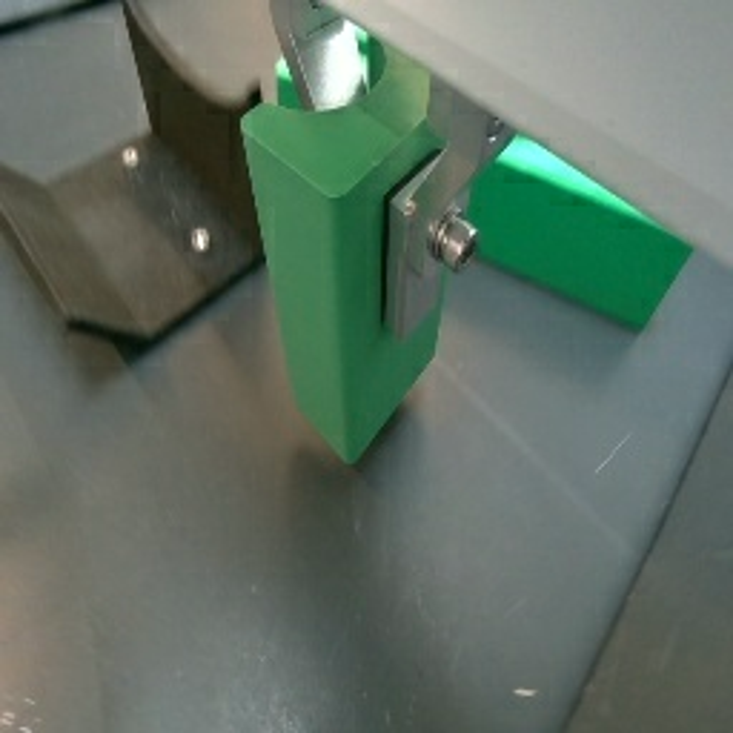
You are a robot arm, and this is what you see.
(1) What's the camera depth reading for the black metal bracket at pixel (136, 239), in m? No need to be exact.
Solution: 0.24
